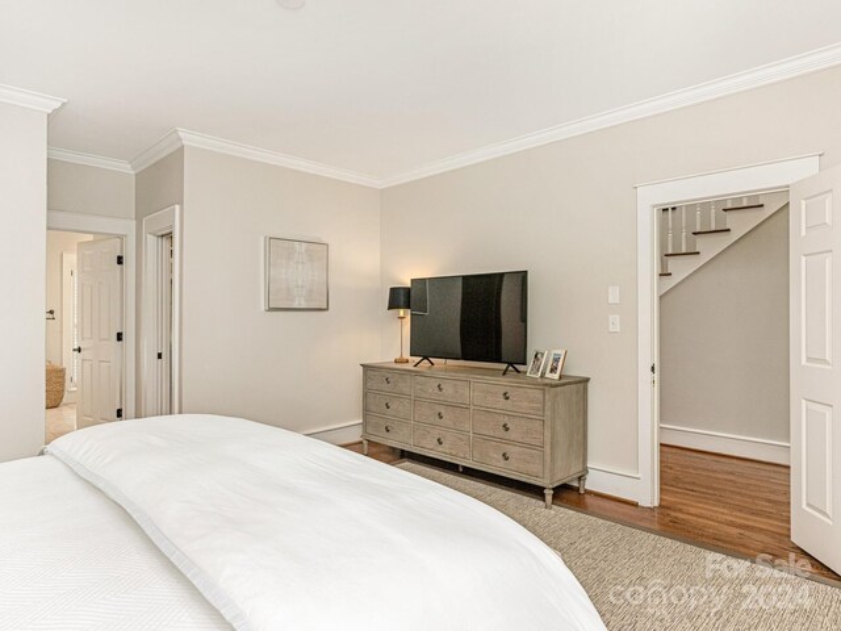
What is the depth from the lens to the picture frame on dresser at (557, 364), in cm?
355.2
